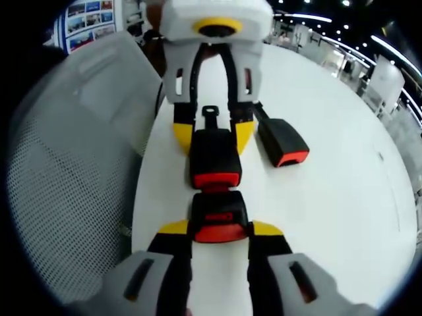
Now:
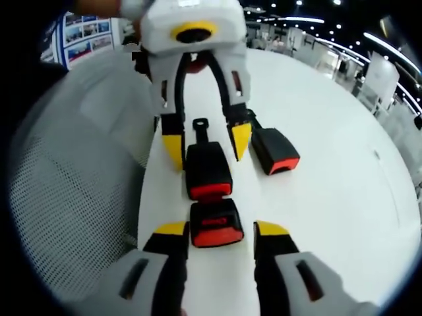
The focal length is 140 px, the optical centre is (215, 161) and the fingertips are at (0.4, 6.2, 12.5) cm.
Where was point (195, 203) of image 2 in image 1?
[198, 193]
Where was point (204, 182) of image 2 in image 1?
[209, 171]
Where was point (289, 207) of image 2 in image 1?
[296, 202]
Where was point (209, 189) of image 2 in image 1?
[215, 178]
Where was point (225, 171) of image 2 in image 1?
[234, 160]
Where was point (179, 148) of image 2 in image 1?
[190, 137]
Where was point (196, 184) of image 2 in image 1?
[200, 172]
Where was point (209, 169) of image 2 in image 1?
[216, 157]
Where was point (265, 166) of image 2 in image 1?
[273, 158]
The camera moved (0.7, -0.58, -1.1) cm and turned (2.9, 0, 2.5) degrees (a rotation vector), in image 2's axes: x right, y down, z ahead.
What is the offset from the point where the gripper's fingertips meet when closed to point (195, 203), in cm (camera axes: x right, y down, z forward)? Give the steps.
Same point in image 1: (198, 193)
Lens distortion: small
Corrected for the turn = (198, 193) rotated by (-2.9, 0, -2.5) degrees = (199, 201)
Disparity in x = 199 − 195 = 4 px, too small to triangulate
Estimated depth ≈ 13.9 cm
Right of the camera = (x − centre x) × depth / focal length = (195 − 215) × 13.9 / 140 = -2.0 cm
Down from the camera = (y − centre y) × depth / focal length = (203 − 161) × 13.9 / 140 = 4.2 cm
From the fingertips = (right, down, depth) − fingertips = (-2.0, 4.2, 13.9) − (0.4, 6.2, 12.5) = (-2.4, -2.0, 1.4) cm
Would the fingertips close on that exact spot? no
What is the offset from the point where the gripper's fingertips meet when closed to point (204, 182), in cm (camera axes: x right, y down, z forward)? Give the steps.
Same point in image 1: (209, 171)
Lens distortion: small
Corrected for the turn = (209, 171) rotated by (-2.9, 0, -2.5) degrees = (210, 178)
Disparity in x = 210 − 204 = 6 px, too small to triangulate
Estimated depth ≈ 14.5 cm
Right of the camera = (x − centre x) × depth / focal length = (204 − 215) × 14.5 / 140 = -1.1 cm
Down from the camera = (y − centre y) × depth / focal length = (182 − 161) × 14.5 / 140 = 2.2 cm
From the fingertips = (right, down, depth) − fingertips = (-1.1, 2.2, 14.5) − (0.4, 6.2, 12.5) = (-1.5, -4.0, 2.0) cm
Would the fingertips close on that exact spot? no
